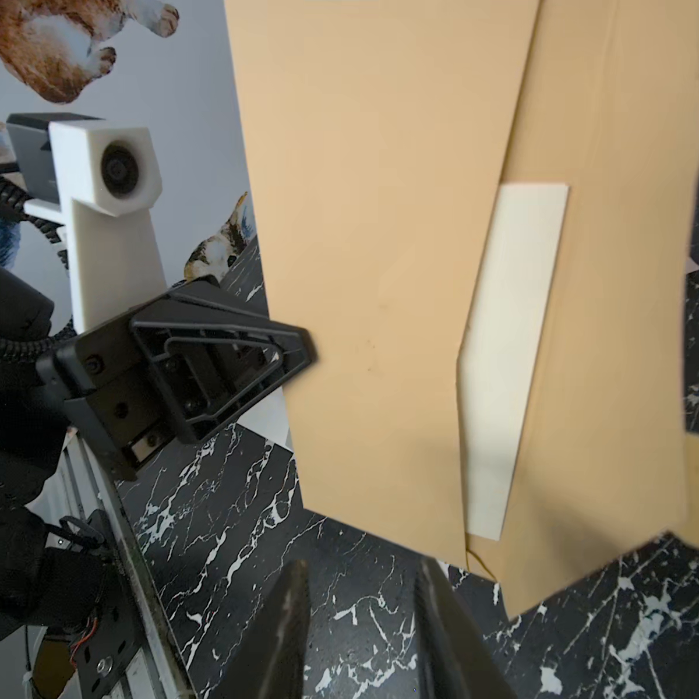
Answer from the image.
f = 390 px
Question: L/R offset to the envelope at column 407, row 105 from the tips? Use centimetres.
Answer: 1.1 cm to the right.

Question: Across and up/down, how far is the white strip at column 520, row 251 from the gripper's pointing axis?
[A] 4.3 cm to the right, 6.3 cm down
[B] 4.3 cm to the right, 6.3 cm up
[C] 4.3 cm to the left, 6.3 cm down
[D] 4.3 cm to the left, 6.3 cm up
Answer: [B]

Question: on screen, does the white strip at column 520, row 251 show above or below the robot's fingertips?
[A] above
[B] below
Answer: [A]

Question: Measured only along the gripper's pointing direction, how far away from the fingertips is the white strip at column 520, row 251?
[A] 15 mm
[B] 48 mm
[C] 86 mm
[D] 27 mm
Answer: [B]

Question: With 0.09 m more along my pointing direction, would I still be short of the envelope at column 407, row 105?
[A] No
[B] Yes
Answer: [A]

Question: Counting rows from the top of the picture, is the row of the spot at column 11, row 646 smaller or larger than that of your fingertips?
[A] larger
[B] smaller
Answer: [A]

